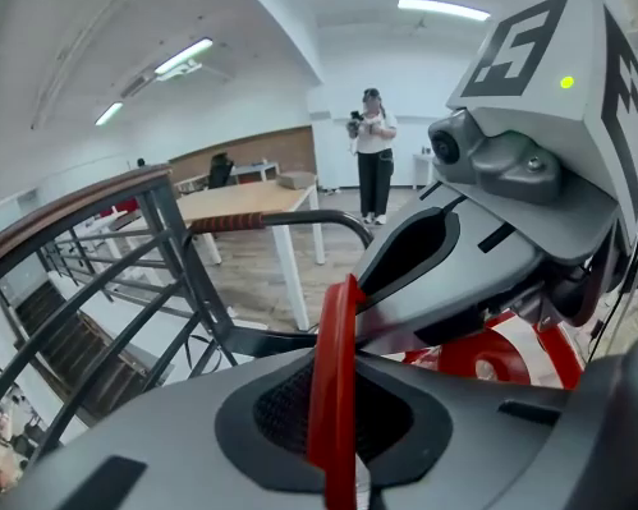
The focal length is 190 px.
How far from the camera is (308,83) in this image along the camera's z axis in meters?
2.949

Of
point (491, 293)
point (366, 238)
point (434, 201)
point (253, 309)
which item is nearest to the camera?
point (491, 293)

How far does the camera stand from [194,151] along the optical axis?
13.283 ft

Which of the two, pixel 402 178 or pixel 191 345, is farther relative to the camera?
pixel 402 178

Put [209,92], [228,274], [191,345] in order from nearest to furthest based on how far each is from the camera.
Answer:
1. [191,345]
2. [228,274]
3. [209,92]

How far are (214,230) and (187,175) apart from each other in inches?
222.37

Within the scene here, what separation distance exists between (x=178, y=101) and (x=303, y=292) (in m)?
5.490

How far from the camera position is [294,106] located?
10.966 feet

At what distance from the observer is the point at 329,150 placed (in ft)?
12.079

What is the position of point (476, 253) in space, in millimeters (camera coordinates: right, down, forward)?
(93, 0, 96)

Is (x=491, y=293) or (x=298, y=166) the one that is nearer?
(x=491, y=293)

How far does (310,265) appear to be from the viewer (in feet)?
5.733

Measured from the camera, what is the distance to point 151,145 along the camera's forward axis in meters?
3.959

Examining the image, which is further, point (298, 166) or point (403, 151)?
point (298, 166)

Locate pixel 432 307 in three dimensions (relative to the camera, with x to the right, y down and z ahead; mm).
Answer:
(63, 30, 98)

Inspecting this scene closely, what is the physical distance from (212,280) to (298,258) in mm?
854

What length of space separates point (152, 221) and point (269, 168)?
137.11 inches

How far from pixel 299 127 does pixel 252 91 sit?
130.9 centimetres

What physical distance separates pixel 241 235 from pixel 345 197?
209.1 centimetres

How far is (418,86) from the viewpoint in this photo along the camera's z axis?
2.697m

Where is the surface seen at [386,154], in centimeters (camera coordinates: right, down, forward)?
(78.6, -117.4, 203.5)

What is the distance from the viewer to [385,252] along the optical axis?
131 millimetres

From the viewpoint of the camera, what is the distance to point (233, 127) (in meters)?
3.670
